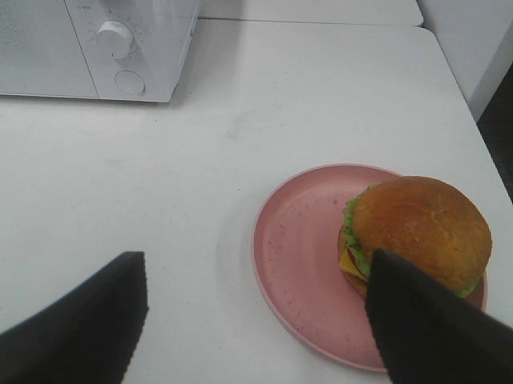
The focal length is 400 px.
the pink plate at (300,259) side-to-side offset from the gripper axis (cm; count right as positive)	5
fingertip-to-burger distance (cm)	21
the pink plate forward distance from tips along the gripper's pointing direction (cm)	23
